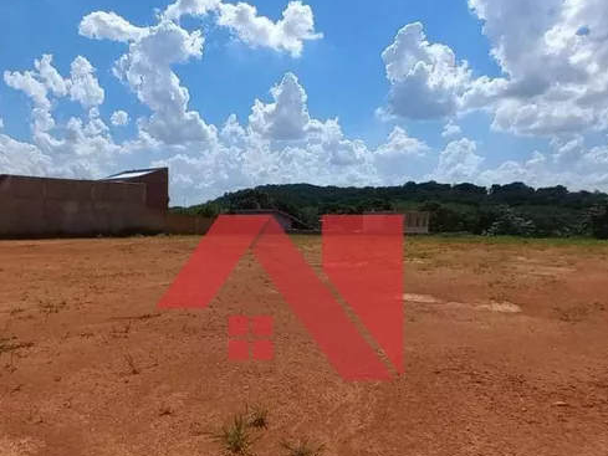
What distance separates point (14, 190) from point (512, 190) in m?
66.2

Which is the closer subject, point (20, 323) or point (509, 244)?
point (20, 323)

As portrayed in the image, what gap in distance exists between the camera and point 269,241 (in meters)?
23.2

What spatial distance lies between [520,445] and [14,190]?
23523mm

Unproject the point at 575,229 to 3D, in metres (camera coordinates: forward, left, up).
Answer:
(41.01, -18.87, -0.31)

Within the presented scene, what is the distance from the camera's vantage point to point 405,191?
80.5m

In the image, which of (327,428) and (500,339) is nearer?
(327,428)

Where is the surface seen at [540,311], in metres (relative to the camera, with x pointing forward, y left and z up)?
(8.76, -3.57, -1.32)

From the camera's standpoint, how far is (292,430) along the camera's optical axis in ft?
13.2

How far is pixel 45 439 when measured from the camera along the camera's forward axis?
3.56 m

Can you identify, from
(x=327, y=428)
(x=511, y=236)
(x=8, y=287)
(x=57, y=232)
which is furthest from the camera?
(x=511, y=236)

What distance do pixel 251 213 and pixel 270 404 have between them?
34208 millimetres

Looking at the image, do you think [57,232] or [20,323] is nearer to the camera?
[20,323]

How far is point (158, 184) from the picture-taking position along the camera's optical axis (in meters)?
33.6

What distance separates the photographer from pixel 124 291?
9.18 m

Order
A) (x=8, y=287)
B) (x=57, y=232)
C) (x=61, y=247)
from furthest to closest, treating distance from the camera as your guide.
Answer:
(x=57, y=232), (x=61, y=247), (x=8, y=287)

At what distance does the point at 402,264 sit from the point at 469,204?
46.8m

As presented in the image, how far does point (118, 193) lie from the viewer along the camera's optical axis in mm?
26518

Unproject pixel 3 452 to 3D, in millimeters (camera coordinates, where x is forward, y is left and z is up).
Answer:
(3316, 1999, -1499)

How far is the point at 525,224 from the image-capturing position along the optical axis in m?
41.7

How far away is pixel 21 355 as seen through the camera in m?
5.19

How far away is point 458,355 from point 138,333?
12.0 ft

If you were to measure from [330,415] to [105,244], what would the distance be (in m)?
17.8
